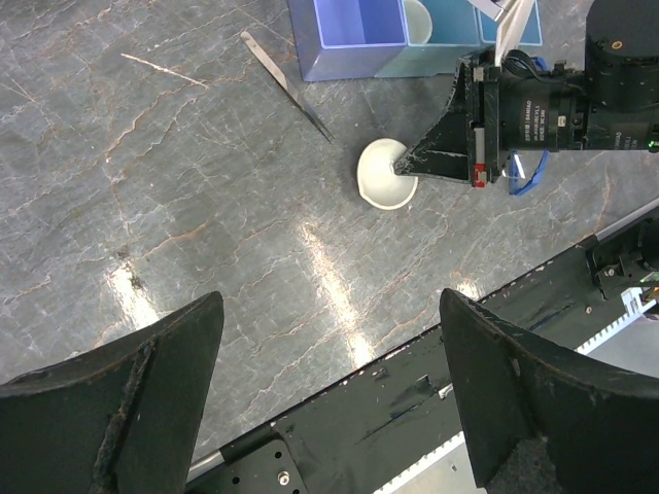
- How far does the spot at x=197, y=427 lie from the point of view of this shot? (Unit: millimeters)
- 120 mm
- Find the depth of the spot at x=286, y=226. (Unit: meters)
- 0.366 m
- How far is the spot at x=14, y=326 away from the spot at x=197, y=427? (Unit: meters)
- 0.266 m
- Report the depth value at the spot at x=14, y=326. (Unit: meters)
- 0.297 m
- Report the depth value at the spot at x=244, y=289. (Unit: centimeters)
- 35.4 cm
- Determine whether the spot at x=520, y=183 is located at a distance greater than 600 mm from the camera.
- no
